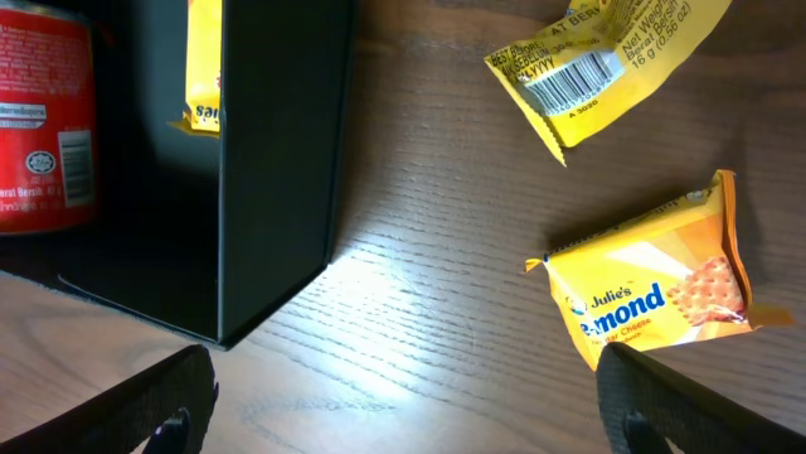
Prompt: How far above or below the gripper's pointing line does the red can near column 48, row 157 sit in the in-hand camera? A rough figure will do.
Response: up 0.02m

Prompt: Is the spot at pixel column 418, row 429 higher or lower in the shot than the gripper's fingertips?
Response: lower

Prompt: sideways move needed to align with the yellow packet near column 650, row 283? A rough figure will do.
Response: right 0.09m

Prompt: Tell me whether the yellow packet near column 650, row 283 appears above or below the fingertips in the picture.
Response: above

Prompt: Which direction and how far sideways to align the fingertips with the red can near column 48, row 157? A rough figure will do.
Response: left 0.17m

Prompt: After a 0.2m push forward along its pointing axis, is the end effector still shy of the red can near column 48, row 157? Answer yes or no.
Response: no

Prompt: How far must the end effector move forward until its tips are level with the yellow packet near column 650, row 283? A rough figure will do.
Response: 0.05m

